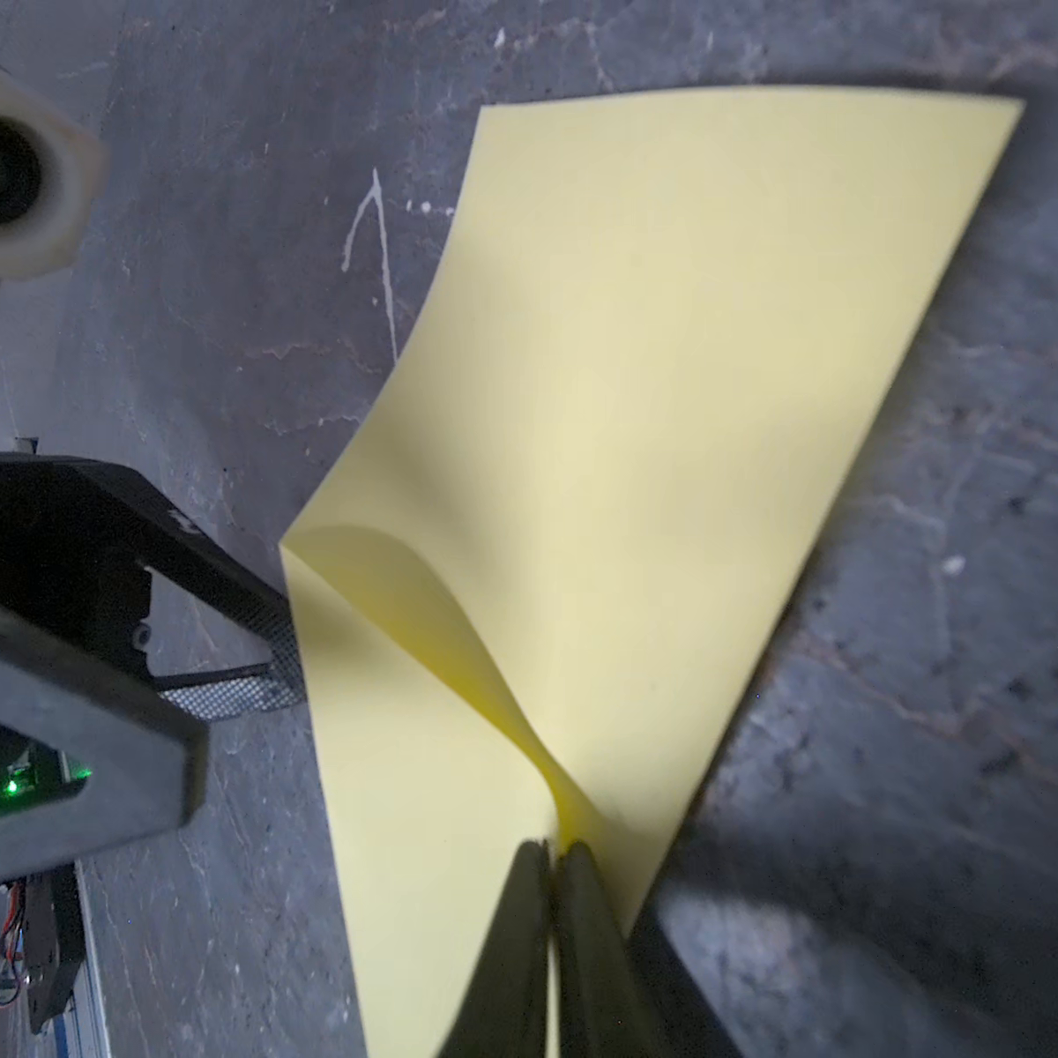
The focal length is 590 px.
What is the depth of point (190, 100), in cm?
25.3
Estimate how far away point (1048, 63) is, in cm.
6.4
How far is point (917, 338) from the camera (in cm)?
7.0
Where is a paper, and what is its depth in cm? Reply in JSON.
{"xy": [547, 541], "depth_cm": 10.2}
